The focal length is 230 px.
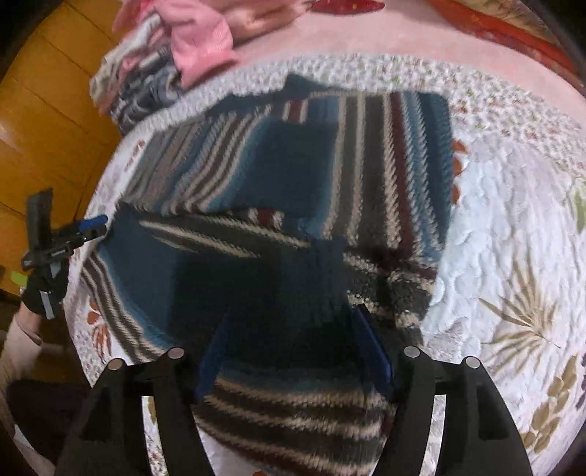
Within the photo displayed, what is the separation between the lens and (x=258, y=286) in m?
0.18

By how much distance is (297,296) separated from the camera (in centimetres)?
16.2

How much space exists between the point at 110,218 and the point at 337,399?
0.53 meters

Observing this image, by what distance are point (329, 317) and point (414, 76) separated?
0.998 ft

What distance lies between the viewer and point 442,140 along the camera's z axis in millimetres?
136

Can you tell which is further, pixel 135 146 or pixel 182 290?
pixel 135 146

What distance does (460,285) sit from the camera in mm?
126

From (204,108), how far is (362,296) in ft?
1.33

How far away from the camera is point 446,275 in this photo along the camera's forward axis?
13.4 cm

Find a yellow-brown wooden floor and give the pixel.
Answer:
[44,109]

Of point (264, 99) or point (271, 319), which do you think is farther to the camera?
point (264, 99)

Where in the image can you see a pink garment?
(201, 40)

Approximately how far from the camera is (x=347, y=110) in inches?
7.29

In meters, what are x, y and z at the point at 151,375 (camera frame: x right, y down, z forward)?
(-0.051, 0.046, 0.060)

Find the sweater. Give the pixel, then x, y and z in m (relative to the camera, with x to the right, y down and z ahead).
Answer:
(366, 154), at (0.059, -0.077, 0.164)

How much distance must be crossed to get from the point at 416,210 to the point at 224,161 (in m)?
0.21

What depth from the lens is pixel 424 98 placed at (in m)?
0.15

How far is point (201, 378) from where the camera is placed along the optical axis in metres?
0.07

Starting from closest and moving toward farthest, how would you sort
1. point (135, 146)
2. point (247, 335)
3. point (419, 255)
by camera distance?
point (419, 255)
point (247, 335)
point (135, 146)

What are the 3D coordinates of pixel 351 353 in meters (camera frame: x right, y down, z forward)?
(0.038, 0.069, 0.135)
